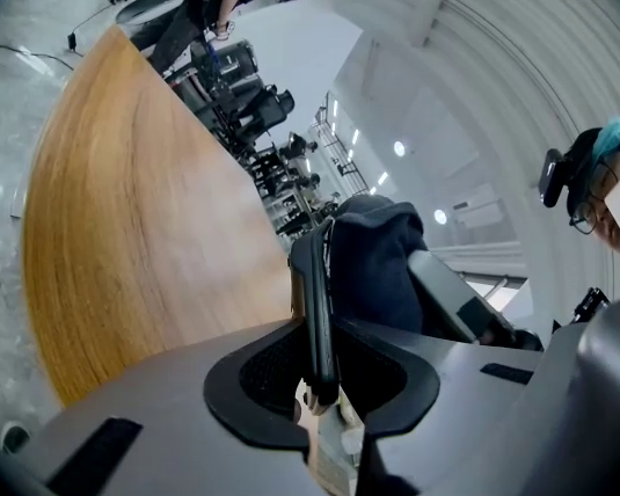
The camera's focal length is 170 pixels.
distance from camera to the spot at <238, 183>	70.5 cm
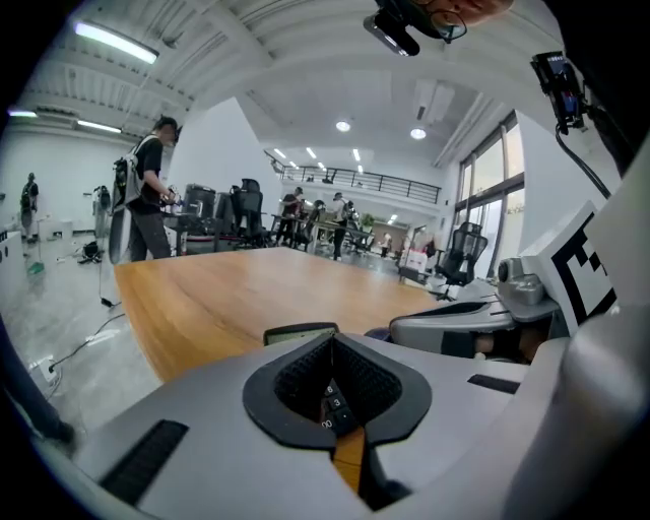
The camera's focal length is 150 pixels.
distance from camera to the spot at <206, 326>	20.9 cm
